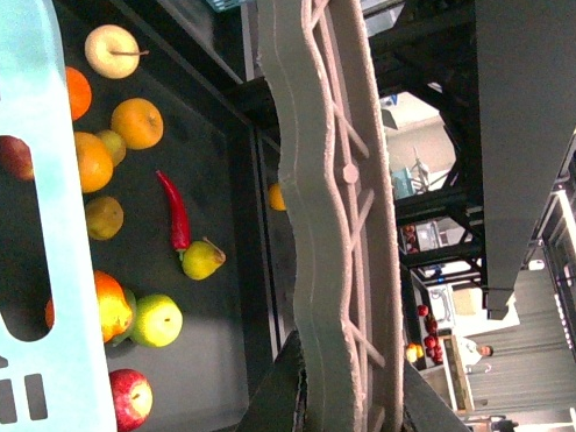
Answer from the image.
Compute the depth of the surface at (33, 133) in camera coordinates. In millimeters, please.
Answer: Around 244mm.
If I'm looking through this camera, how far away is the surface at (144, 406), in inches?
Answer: 23.1in, roughly.
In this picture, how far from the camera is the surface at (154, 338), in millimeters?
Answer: 655mm.
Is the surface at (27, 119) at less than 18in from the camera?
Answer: Yes.
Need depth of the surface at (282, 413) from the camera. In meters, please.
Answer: I'd say 0.068m.
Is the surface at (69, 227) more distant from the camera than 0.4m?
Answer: No.
